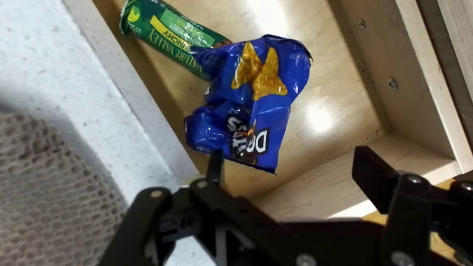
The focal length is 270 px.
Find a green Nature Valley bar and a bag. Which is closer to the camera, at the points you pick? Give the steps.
Green Nature Valley bar: at (166, 33), depth ≈ 26.6 cm
Bag: at (258, 99), depth ≈ 20.2 cm
Comparison: 20.2 < 26.6
Closer: bag
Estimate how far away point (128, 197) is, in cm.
16.0
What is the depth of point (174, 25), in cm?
26.3
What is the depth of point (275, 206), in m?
0.268
